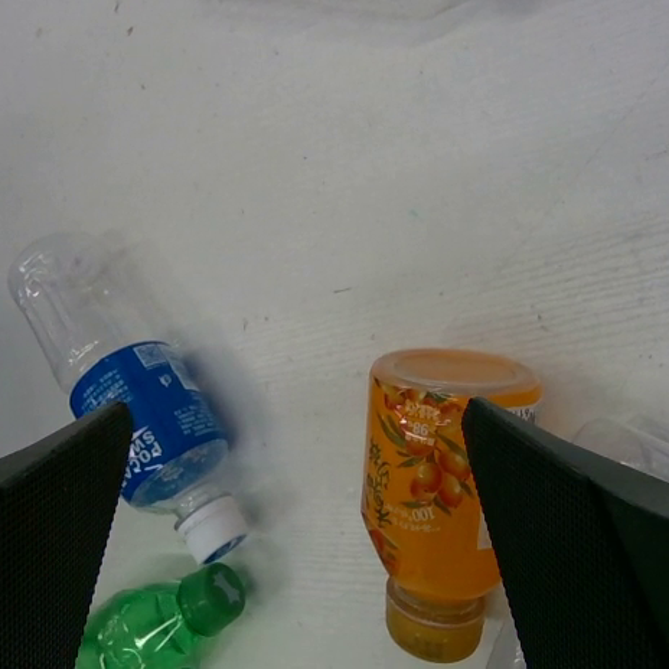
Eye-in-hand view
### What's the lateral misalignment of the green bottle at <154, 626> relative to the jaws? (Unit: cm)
left 8cm

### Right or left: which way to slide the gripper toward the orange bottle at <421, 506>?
right

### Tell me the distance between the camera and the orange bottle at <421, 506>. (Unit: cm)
20cm

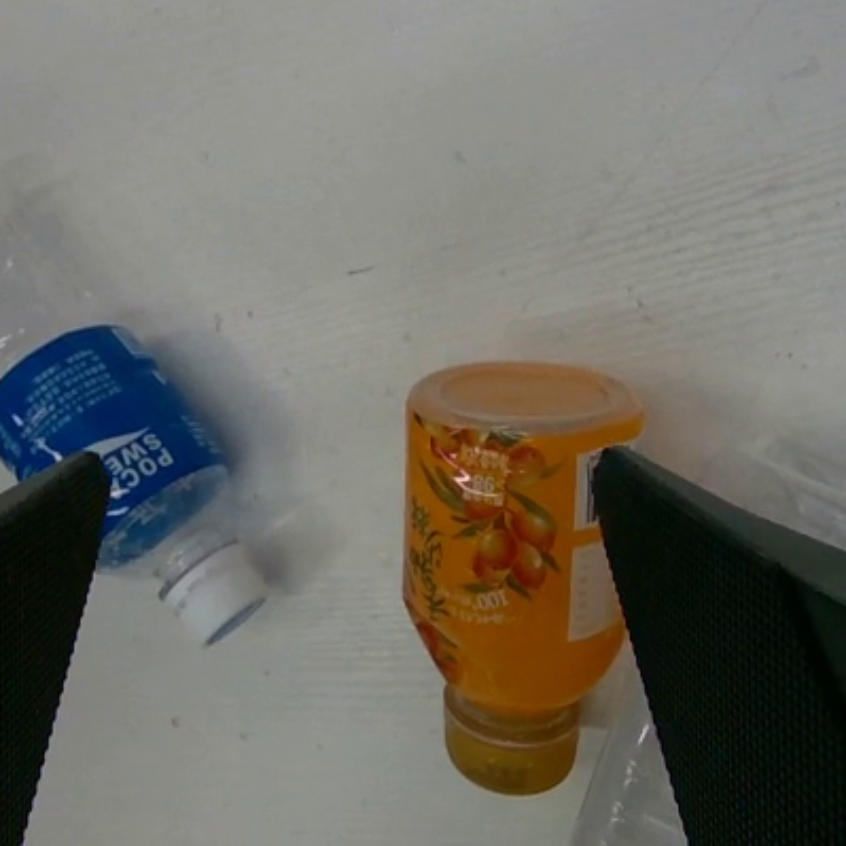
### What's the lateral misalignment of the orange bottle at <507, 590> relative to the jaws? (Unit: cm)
right 4cm

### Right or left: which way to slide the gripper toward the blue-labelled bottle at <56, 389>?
left

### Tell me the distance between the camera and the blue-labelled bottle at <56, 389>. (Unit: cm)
28cm

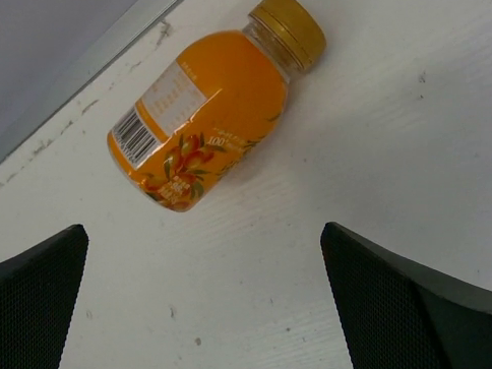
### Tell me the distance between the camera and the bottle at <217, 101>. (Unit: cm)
19cm

